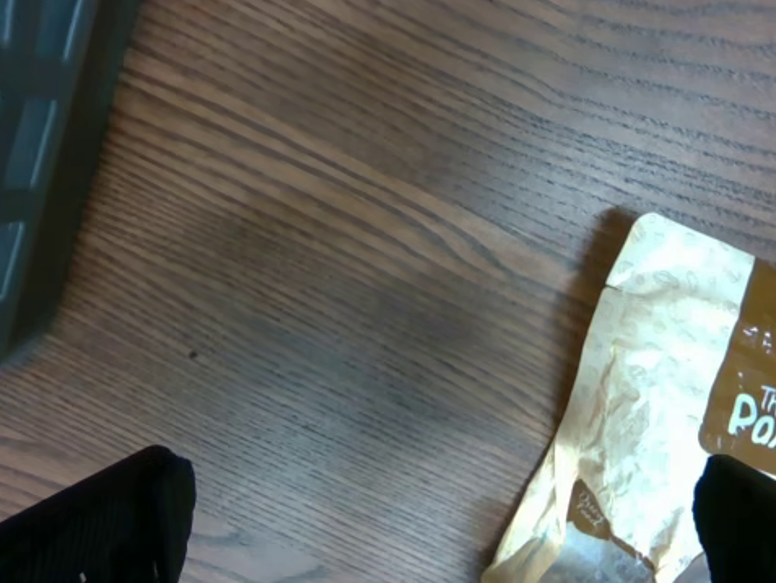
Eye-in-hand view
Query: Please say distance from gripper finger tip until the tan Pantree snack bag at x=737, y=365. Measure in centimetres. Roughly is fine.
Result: 13 cm
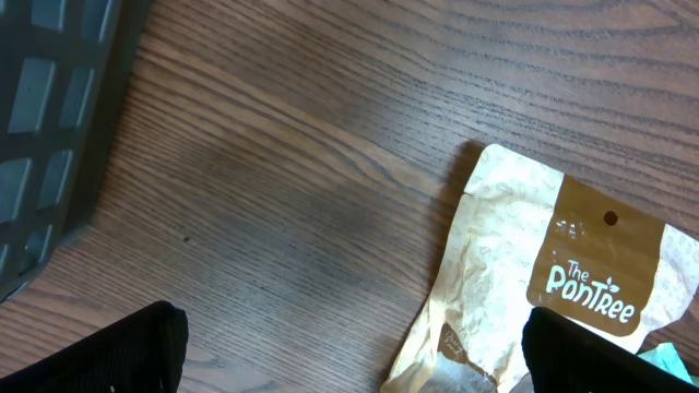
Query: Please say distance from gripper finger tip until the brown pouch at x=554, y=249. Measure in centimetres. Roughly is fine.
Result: 13 cm
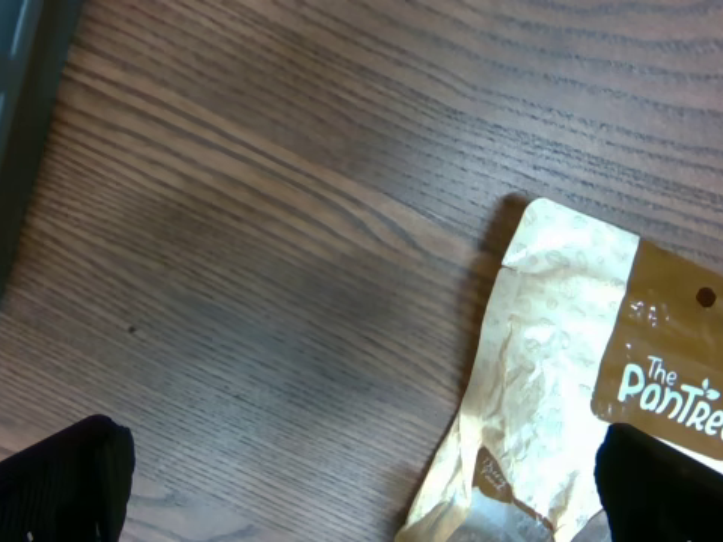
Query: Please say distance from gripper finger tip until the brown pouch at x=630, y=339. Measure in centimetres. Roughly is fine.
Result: 12 cm
